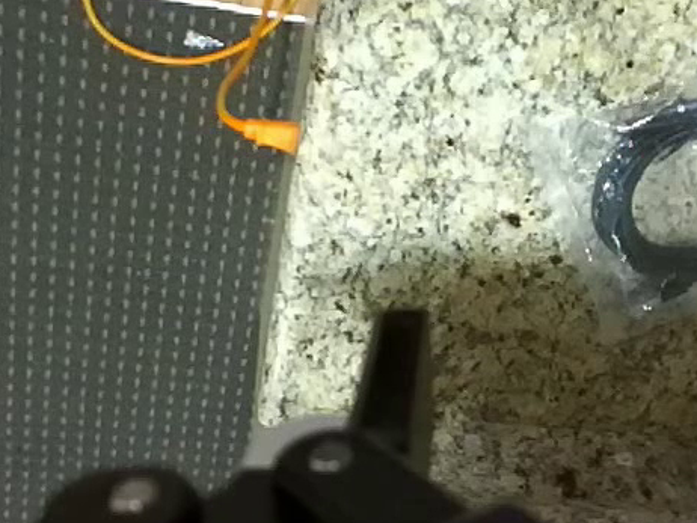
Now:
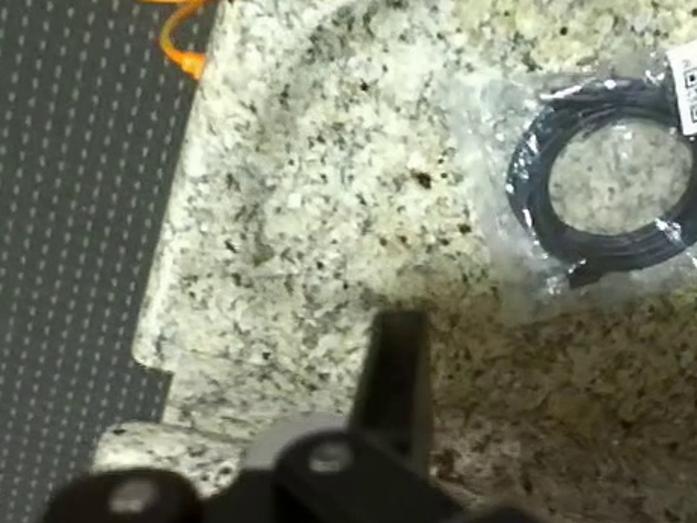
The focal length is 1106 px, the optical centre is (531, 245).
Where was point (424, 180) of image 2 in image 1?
[514, 220]
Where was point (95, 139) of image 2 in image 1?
[141, 205]
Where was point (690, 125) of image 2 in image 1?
out of view
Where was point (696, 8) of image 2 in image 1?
out of view
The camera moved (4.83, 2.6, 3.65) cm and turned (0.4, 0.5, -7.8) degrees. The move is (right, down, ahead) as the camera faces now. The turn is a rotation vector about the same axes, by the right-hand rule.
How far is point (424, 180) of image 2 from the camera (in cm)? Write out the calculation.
Same point in image 1: (514, 220)
Lens distortion: small
With the camera's turn undone = (514, 220) rotated by (-0.4, -0.5, 7.8) degrees = (507, 225)
Parallax in x = 507 - 424 = 83 px
Pixels from centre = 507 - 531 = -24 px
Depth = (focal length * move right - pixels from centre * move ahead) / parallax = (1106 * 4.83 - (-24) * 3.65) / 83 = (5341.98 - (-87.6)) / 83 = 5429.58 / 83 = 65.4 cm
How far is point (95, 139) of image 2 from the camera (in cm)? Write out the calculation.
Same point in image 1: (141, 205)
Lens distortion: small
With the camera's turn undone = (141, 205) rotated by (-0.4, -0.5, 7.8) degrees = (139, 159)
Parallax in x = 139 - 95 = 44 px
Pixels from centre = 139 - 531 = -392 px
Depth = (focal length * move right - pixels from centre * move ahead) / parallax = (1106 * 4.83 - (-392) * 3.65) / 44 = (5341.98 - (-1430.8)) / 44 = 6772.78 / 44 = 153.9 cm
